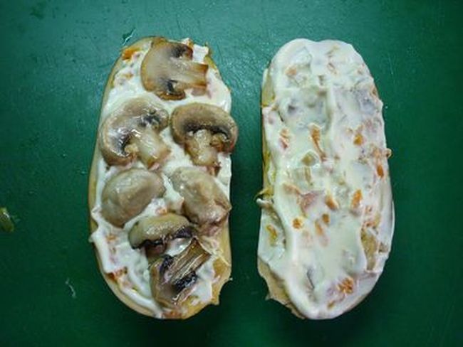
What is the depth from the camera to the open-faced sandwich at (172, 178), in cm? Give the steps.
Edge pixels: (168, 38), (154, 318)
Physical span across the line of sight ≈ 17.9 cm
Apparent span = √((168 - 154)² + (318 - 38)²) = 280 px
Focal length ≈ 440 px
Distance from the camera = focal length · physical span / apparent span = 440 · 17.9 / 280 = 28.1 cm
